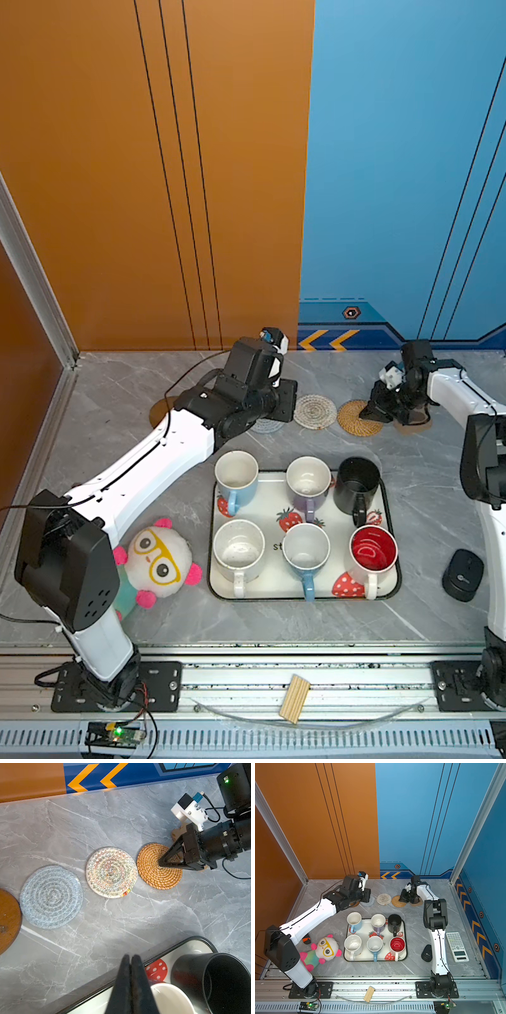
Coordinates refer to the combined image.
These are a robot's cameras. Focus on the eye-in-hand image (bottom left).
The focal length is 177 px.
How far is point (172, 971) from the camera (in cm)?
31.1
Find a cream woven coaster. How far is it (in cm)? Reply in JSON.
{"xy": [111, 873], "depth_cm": 36.1}
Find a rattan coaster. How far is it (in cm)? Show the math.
Position in the image: (154, 877)
Opposite edges: (144, 845), (171, 888)
Size in the image = sqrt((171 - 144)**2 + (888 - 845)**2) = 51 px
Real size ~ 10.7 cm
Depth = focal length * real size / size in the image = 177 * 10.7 / 51 = 37.1 cm
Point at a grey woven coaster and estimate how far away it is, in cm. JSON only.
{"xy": [51, 896], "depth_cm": 31.6}
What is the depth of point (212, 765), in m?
0.600
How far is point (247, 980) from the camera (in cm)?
24.9
